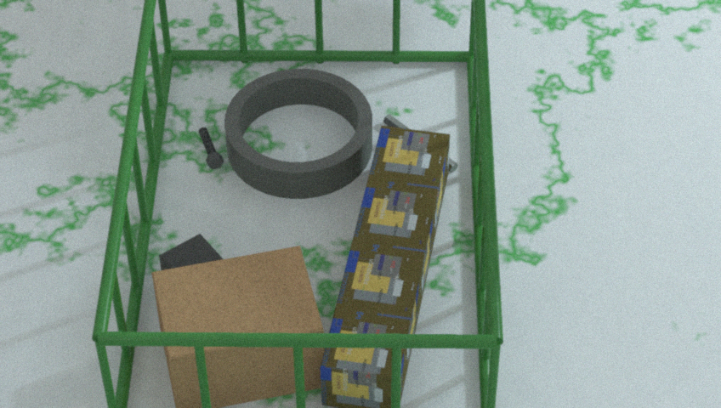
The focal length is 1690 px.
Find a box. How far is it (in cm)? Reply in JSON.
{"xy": [387, 264], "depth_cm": 97.3}
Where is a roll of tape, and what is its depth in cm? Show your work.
Location: (303, 172)
Edges: (225, 133), (371, 133)
Apparent size = 371 - 225 = 146 px
Real size ≈ 9.2 cm
Depth = focal length · real size / apparent size = 1690 · 9.2 / 146 = 106.5 cm
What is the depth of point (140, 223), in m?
1.034
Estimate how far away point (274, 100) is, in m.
1.107
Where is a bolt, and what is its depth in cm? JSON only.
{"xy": [212, 155], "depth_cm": 107.1}
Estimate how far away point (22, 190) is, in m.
1.064
